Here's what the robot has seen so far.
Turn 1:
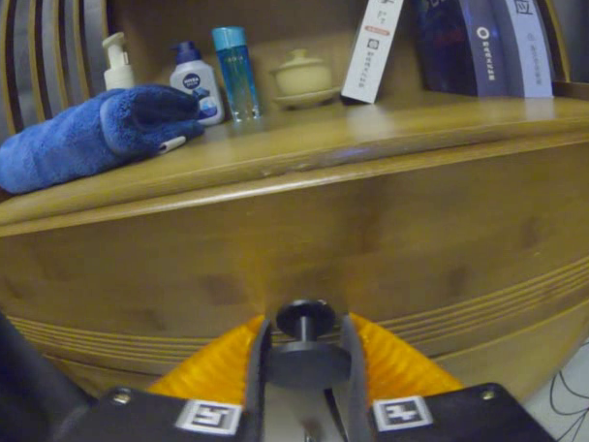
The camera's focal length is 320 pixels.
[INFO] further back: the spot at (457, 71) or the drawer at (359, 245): spot at (457, 71)
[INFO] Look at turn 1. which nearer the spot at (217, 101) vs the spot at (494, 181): spot at (494, 181)
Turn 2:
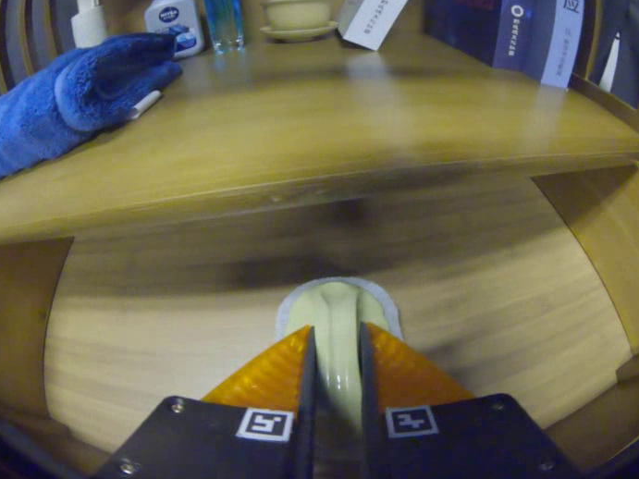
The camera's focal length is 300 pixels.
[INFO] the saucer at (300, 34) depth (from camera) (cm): 23.7
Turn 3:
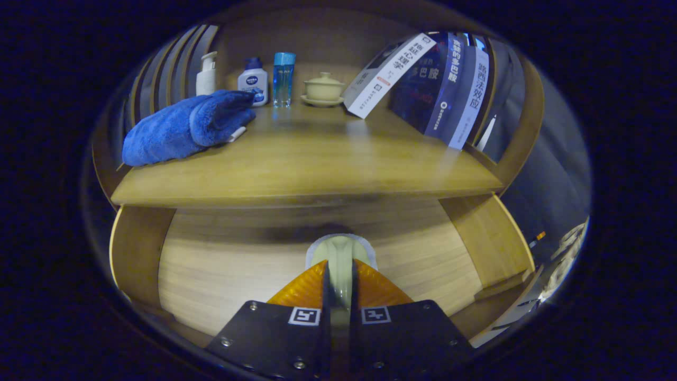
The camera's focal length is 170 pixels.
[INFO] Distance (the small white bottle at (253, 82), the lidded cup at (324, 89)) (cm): 14.8
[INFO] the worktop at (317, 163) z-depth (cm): 14.2
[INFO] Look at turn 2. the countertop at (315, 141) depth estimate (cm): 11.7
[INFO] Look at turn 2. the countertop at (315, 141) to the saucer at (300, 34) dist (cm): 22.4
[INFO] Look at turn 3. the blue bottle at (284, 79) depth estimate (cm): 23.6
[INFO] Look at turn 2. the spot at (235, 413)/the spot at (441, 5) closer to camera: spot at (235, 413)
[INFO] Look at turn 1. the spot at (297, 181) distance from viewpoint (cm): 12.1
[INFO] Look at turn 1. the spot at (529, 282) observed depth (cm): 13.9
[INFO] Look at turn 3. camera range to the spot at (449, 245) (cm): 22.4
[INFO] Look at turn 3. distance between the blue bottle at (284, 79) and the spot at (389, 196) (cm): 31.2
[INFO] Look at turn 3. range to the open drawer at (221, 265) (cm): 16.0
